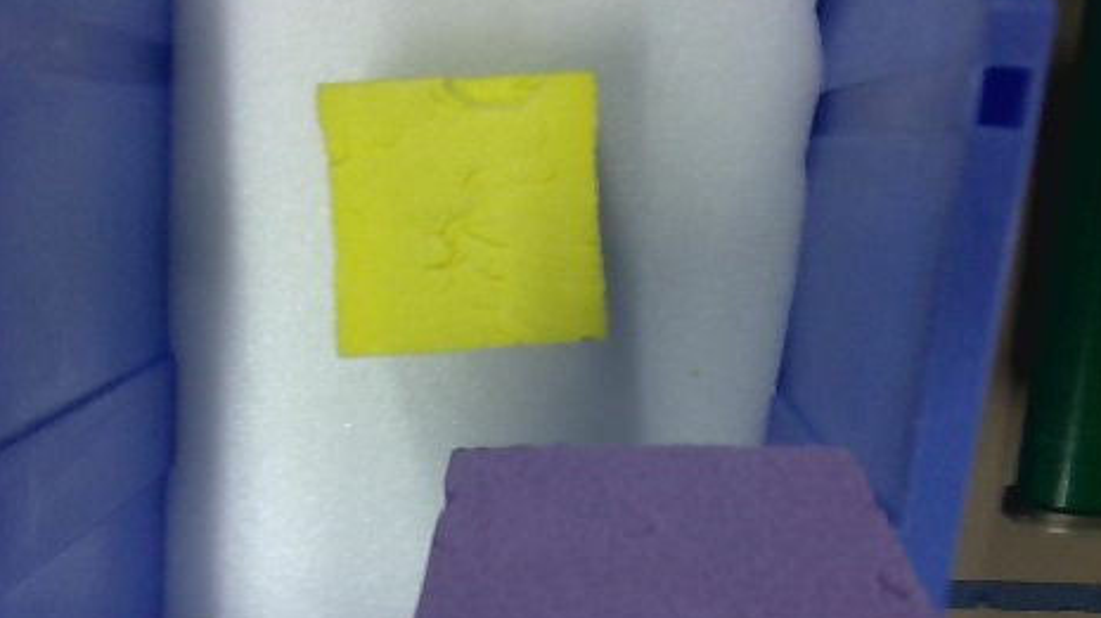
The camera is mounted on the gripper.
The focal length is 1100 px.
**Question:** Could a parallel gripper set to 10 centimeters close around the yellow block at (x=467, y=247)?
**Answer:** yep

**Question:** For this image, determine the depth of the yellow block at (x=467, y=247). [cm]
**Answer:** 24.3 centimeters, roughly.

